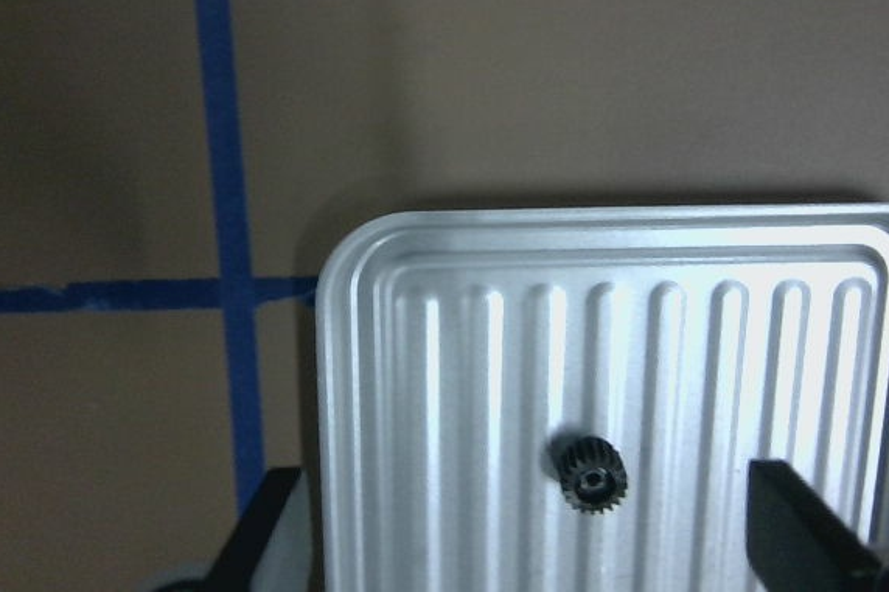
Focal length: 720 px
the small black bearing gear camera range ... 23 cm
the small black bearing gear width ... 2 cm
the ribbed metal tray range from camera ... 24 cm
